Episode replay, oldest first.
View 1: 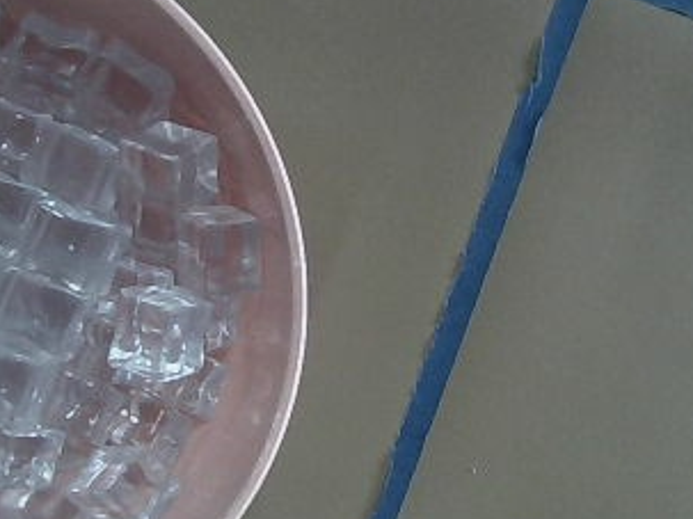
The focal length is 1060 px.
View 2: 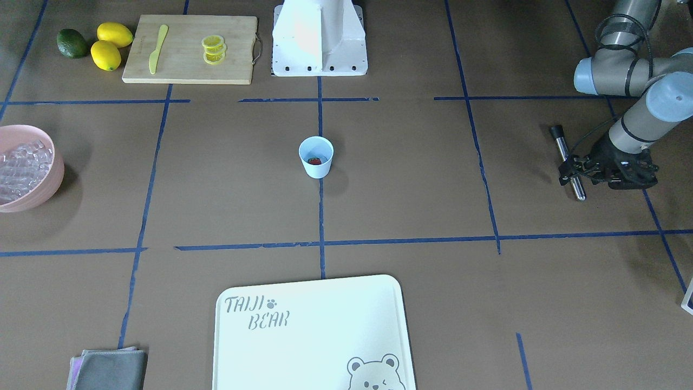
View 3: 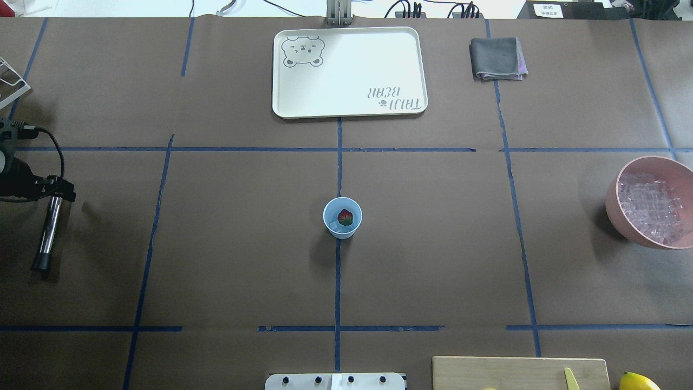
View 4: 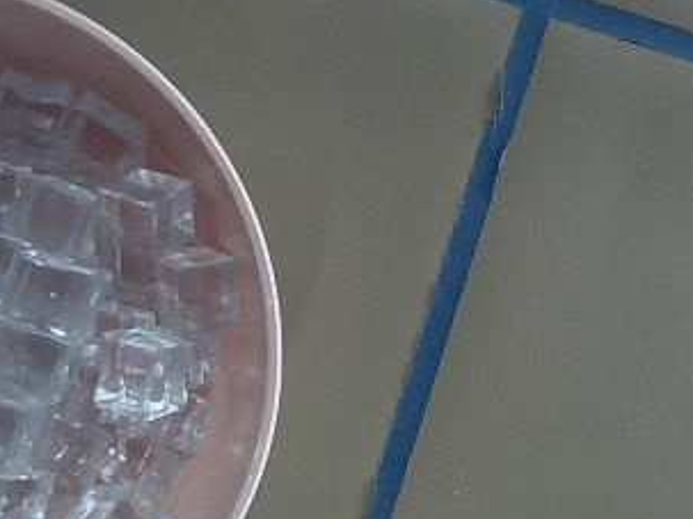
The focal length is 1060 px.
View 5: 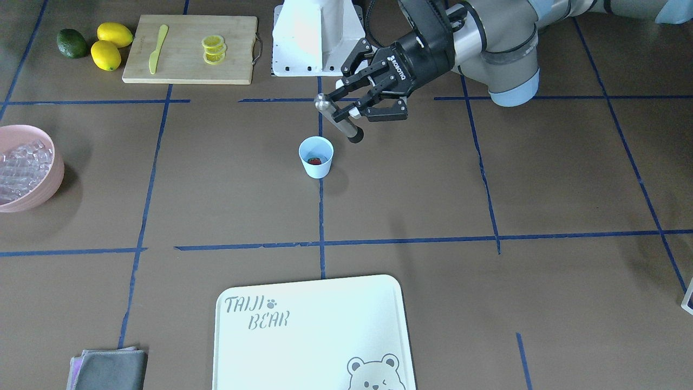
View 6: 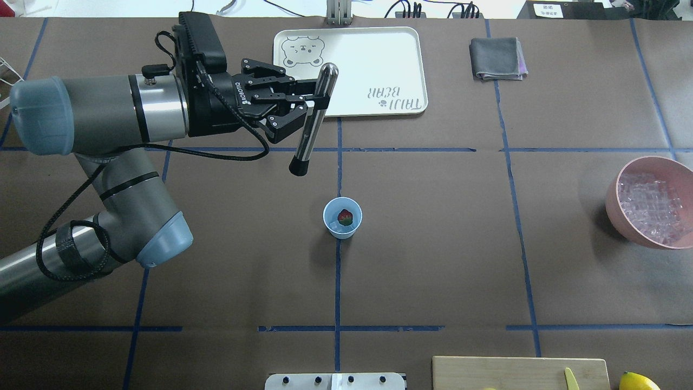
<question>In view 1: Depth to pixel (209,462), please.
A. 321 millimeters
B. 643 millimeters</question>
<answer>A. 321 millimeters</answer>
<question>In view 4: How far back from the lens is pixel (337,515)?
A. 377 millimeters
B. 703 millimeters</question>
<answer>A. 377 millimeters</answer>
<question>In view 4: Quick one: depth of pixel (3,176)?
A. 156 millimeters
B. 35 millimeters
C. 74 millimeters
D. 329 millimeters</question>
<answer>D. 329 millimeters</answer>
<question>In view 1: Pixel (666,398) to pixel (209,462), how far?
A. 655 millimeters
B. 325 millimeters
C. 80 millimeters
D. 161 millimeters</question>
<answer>D. 161 millimeters</answer>
